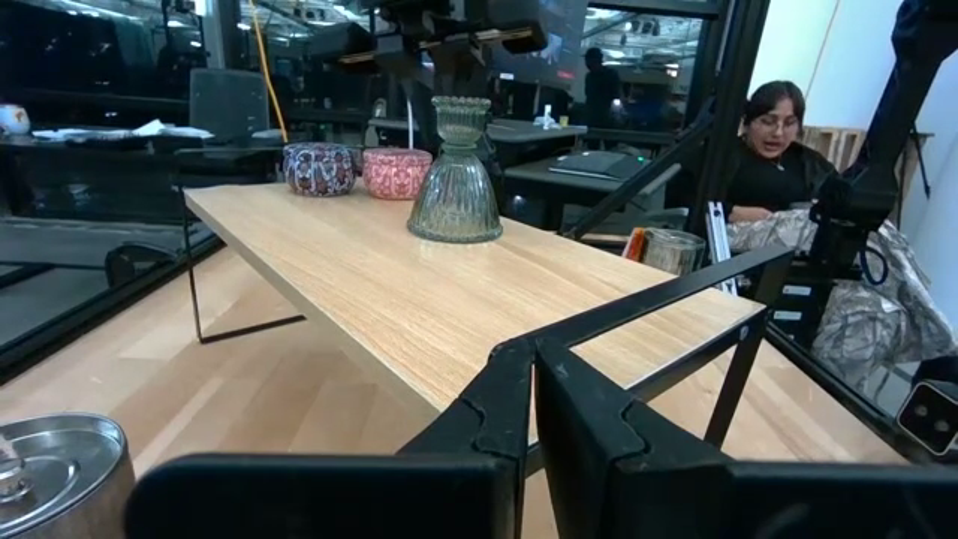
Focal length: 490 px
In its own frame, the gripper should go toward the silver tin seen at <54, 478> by 18.5 cm left and 9.0 cm down.
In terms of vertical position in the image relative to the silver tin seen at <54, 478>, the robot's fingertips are further up.
